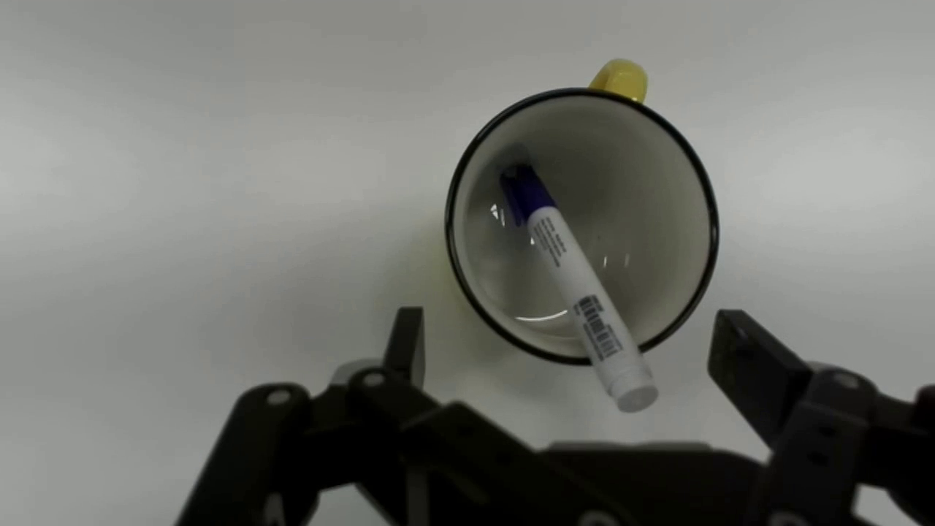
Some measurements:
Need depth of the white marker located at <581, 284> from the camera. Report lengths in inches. 7.2
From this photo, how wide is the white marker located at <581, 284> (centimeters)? 1.4
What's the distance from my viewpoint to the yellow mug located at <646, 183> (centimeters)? 20.8
